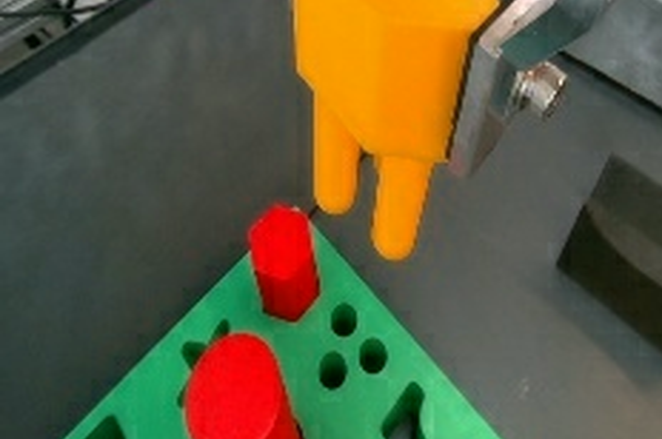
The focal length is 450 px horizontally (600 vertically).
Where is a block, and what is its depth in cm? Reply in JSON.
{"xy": [286, 269], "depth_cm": 32.0}
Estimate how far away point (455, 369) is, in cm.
38.3
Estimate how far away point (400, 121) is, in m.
0.130
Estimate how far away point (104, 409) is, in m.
0.320
